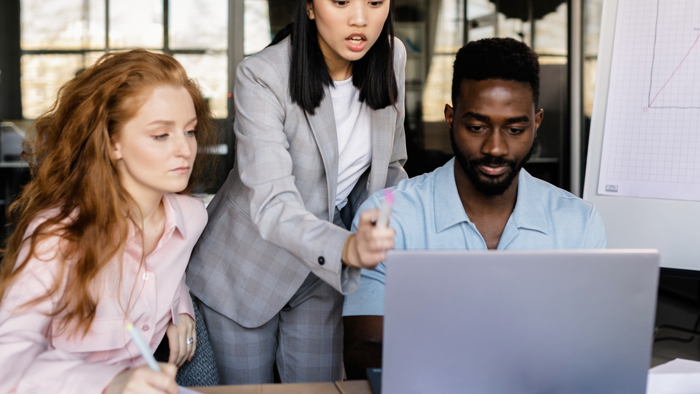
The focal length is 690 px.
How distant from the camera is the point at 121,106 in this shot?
136 centimetres

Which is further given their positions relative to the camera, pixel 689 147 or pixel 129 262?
pixel 689 147

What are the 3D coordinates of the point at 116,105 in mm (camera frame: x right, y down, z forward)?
(-454, -178, 1360)

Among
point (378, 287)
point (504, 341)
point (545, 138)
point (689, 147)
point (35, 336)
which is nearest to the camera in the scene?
point (504, 341)

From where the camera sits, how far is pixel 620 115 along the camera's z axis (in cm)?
191

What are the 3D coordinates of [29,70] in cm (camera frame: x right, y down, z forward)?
(-228, -90, 500)

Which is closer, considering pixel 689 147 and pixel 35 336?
pixel 35 336

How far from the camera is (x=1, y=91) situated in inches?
192

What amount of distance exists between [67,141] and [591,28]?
372 centimetres

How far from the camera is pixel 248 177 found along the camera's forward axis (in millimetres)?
1385

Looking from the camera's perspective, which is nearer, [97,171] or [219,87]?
[97,171]

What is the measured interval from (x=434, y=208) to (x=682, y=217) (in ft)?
2.42

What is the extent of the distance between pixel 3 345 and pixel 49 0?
178 inches

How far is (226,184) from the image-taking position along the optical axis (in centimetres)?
174

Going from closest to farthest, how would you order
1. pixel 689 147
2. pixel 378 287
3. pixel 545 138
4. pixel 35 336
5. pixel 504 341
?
pixel 504 341, pixel 35 336, pixel 378 287, pixel 689 147, pixel 545 138

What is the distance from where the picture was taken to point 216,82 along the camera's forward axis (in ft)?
17.0

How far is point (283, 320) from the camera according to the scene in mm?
1757

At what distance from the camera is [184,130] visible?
1.38 m

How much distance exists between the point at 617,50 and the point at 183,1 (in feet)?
12.7

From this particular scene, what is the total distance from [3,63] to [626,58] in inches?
173

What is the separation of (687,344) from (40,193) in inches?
136

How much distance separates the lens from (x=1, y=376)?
42.7 inches

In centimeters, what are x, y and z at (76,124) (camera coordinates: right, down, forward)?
(-53, -14, 136)
